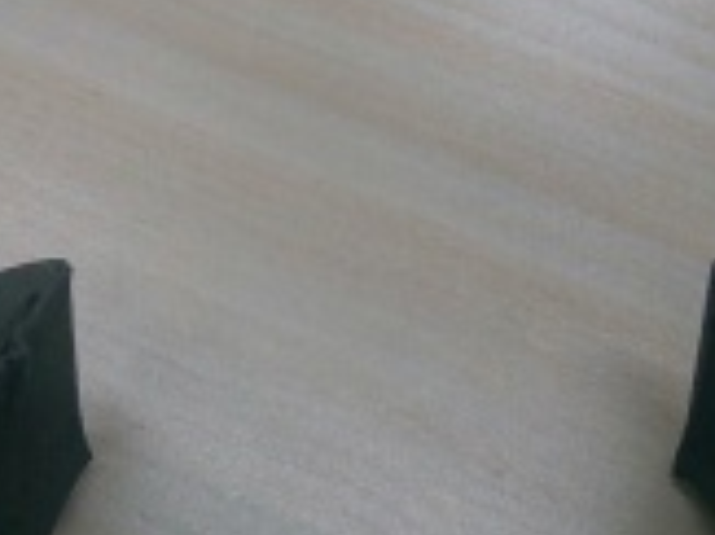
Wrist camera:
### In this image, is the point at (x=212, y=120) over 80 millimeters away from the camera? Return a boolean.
True

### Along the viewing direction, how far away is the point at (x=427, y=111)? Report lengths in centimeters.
The camera is 14.1 centimeters from the point at (x=427, y=111).

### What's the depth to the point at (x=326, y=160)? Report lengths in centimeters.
It's about 13.7 centimeters away.

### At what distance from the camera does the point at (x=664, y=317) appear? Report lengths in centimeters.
12.8 centimeters or so.

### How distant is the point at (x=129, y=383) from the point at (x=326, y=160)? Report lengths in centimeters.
4.2 centimeters or so.

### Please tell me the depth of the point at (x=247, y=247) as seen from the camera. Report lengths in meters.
Roughly 0.130 meters.

